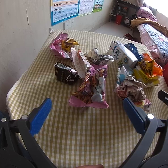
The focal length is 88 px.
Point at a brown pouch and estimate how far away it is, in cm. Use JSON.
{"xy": [65, 75], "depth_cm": 20.5}
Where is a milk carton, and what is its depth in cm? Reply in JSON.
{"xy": [122, 54], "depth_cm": 26.9}
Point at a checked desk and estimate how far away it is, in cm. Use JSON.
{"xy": [74, 133], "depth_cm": 15.0}
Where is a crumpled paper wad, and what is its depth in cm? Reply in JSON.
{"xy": [132, 89], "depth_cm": 16.2}
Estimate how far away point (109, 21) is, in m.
1.99
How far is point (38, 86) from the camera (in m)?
0.20
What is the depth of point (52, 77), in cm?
22.9
